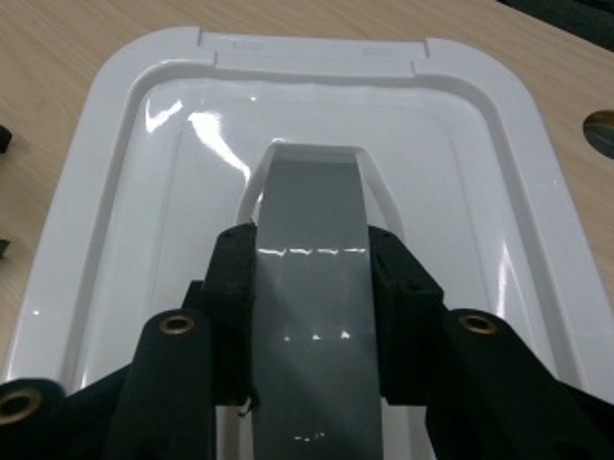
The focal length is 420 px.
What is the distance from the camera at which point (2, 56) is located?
34.5 centimetres

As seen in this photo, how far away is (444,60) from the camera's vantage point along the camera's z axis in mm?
168

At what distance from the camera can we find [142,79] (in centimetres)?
15.1

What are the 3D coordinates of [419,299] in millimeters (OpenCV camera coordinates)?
(19, 12, 74)

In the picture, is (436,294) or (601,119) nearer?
(436,294)

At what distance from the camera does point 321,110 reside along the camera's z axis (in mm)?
160

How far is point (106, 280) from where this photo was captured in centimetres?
10.6

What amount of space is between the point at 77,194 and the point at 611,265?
315 millimetres

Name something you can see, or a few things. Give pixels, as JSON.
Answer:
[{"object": "lid", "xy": [150, 173]}, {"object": "grey handle", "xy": [313, 202]}]

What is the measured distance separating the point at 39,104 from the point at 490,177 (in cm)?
34.5

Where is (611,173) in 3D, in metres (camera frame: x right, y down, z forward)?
(0.218, -0.041, 0.320)

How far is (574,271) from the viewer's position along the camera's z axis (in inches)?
4.36

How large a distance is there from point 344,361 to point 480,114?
0.124 m

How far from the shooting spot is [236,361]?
74 mm

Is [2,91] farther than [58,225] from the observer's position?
Yes

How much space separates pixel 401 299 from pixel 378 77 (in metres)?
0.114

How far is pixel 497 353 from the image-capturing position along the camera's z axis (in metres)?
0.064

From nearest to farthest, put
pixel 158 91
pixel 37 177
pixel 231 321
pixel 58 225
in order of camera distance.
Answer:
pixel 231 321 → pixel 58 225 → pixel 158 91 → pixel 37 177
